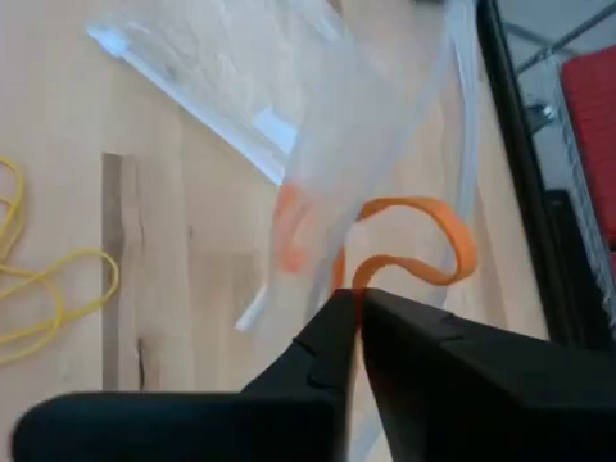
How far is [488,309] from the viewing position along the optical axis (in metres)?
0.341

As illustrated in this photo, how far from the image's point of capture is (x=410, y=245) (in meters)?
0.318

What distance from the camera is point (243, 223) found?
0.258 metres

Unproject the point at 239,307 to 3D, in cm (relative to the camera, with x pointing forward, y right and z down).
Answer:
(24.2, -4.0, 4.4)

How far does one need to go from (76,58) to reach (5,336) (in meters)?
0.153

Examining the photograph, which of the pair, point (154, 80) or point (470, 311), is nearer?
point (154, 80)

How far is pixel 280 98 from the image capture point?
29.7cm

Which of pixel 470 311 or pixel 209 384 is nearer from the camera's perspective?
pixel 209 384

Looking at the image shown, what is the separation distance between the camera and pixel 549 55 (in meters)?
1.237

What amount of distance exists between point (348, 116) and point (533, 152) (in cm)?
20.8

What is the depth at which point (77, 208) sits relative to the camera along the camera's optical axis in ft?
0.711

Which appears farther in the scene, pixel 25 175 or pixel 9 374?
pixel 25 175

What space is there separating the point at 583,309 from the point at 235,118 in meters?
0.646

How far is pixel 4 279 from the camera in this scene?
194 millimetres

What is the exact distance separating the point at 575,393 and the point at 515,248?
373mm

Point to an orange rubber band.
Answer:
[410,239]

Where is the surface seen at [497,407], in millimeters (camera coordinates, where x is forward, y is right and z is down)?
(45, 21, 19)

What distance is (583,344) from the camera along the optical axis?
35.8 cm
